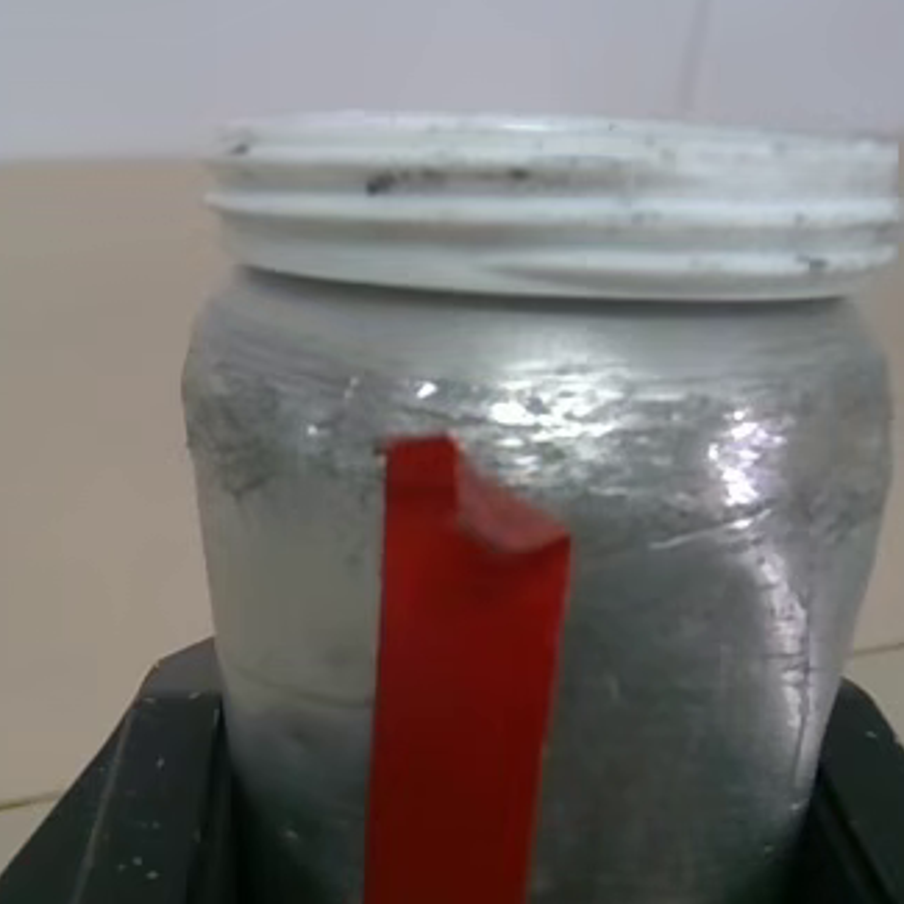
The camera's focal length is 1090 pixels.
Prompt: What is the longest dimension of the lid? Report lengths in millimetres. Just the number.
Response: 40

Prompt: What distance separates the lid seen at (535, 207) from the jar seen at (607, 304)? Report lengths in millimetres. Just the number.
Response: 6

